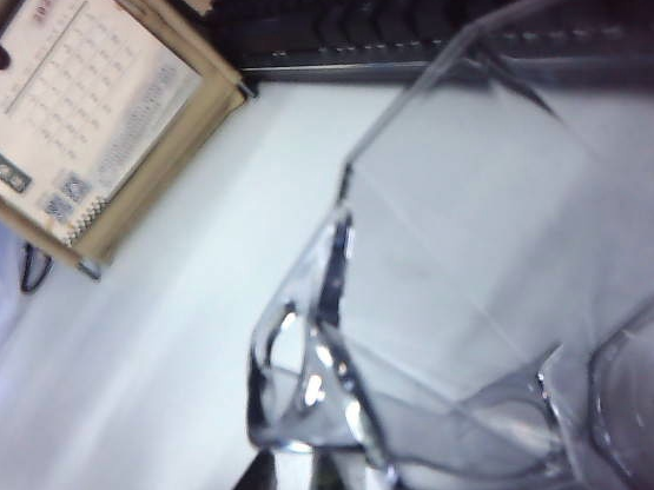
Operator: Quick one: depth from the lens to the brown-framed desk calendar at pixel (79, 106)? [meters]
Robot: 0.374 m
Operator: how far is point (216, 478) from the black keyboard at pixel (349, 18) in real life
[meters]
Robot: 0.220 m
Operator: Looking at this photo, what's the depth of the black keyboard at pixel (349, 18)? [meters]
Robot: 0.259 m
